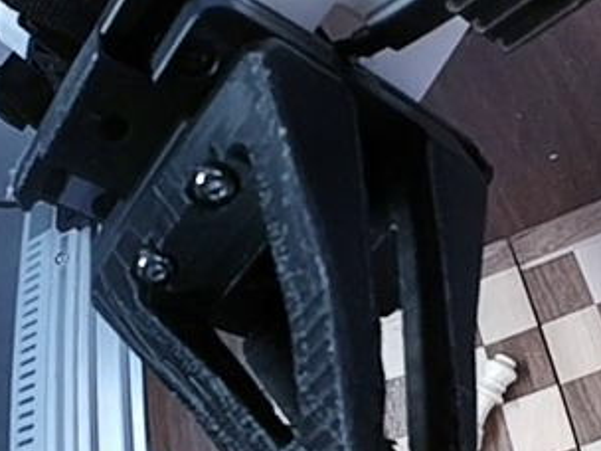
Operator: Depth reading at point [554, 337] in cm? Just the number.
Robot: 29.3
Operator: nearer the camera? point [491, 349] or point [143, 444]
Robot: point [491, 349]
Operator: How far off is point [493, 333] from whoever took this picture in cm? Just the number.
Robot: 30.8
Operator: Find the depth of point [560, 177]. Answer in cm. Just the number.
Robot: 36.0
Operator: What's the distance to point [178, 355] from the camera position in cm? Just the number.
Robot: 11.3
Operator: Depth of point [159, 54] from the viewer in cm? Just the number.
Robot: 11.8
